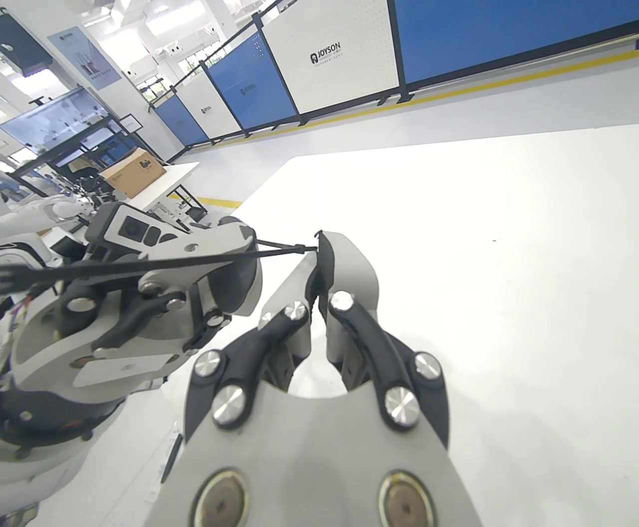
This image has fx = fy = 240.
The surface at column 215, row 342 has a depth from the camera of 1.1 feet.
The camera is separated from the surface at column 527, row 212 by 0.9 feet.
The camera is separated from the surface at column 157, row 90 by 13.1 feet.
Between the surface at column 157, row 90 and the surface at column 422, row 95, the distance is 15.2 feet.
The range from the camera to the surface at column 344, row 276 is 0.3 feet.
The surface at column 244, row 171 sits 8.4 feet from the camera.
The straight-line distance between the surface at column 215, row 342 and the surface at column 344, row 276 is 1.0 feet.
